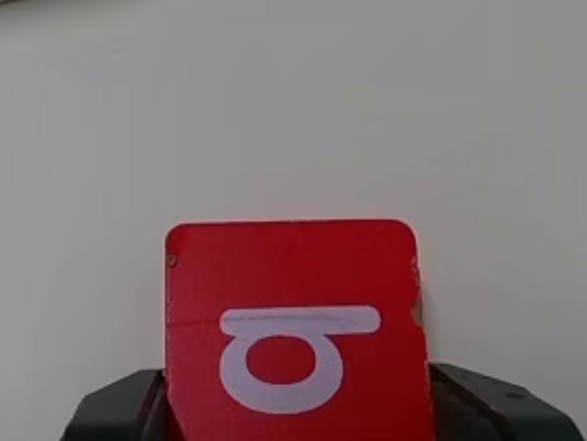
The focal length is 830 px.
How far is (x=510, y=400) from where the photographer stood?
0.273 feet

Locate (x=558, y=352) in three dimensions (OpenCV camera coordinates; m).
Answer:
(0.035, 0.018, 0.111)

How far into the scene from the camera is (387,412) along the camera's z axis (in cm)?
9.1

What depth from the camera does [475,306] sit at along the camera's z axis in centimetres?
11.4

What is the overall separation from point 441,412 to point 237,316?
0.025m

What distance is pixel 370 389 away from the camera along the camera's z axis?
0.303 ft

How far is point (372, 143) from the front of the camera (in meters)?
0.121

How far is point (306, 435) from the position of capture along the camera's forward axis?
89 mm

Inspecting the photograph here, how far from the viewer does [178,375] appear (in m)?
0.091

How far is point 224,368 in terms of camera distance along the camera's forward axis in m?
0.092

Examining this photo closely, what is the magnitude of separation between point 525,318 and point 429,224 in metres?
0.018

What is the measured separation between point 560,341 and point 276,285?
0.136ft

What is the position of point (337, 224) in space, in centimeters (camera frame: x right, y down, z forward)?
(0.5, 0.1, 10.3)

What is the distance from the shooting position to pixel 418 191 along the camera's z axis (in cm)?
11.9

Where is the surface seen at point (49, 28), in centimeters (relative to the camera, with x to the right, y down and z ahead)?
(-3.6, -2.8, 12.3)
